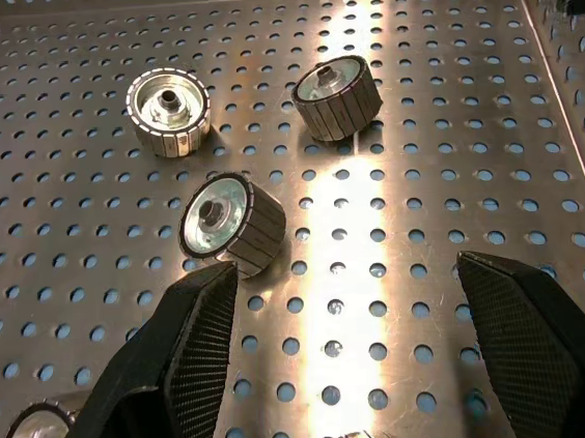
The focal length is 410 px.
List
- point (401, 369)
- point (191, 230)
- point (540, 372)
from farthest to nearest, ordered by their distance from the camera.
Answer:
point (191, 230) → point (401, 369) → point (540, 372)

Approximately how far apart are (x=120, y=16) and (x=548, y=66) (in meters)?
0.28

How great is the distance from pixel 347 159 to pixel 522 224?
81mm

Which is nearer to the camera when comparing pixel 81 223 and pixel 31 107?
pixel 81 223

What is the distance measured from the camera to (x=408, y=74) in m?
0.22

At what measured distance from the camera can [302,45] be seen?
248mm

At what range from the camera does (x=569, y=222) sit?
0.16 m

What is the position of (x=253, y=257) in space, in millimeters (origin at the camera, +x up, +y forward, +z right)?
(-15, 160, -15)

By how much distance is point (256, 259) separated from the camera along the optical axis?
0.16 metres

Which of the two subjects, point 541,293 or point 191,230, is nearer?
point 541,293

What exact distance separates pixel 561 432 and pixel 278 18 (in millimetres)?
267

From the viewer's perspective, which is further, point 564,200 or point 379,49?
point 379,49

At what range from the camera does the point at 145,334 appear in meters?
0.07

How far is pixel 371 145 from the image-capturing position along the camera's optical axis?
19.8 centimetres

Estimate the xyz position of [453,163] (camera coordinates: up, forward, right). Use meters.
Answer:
(0.026, 0.185, 0.074)

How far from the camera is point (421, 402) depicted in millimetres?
134

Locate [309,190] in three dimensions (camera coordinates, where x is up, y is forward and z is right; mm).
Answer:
(13, 190, 8)

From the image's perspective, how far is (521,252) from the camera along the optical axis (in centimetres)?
15.7

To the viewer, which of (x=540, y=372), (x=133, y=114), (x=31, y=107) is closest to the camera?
(x=540, y=372)

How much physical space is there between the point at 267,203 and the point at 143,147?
0.10m

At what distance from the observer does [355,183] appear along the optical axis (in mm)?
188

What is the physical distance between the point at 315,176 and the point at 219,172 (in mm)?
49

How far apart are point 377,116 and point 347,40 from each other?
0.213 feet
